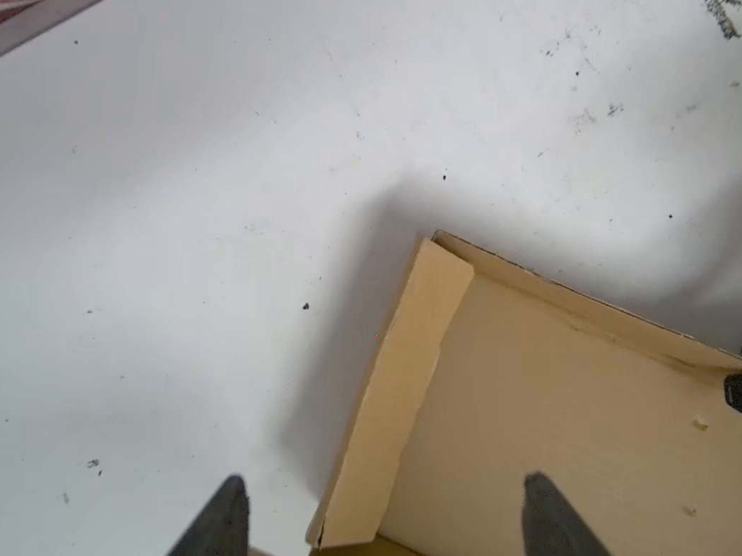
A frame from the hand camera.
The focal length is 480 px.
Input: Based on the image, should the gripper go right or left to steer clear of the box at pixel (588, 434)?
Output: left
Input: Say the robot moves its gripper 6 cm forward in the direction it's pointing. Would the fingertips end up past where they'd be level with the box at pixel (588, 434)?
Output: nope
